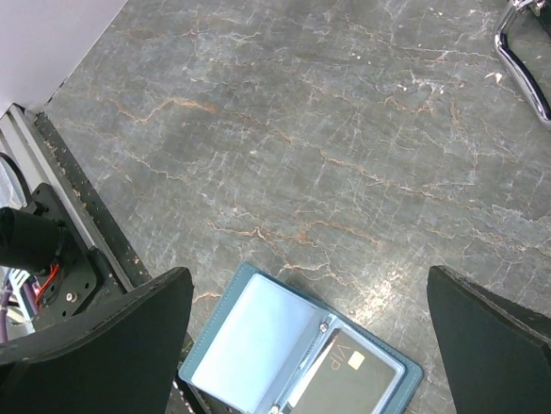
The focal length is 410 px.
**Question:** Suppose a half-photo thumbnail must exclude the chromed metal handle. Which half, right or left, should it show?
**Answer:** left

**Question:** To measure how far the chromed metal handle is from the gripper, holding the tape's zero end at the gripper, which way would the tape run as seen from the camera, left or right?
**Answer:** right

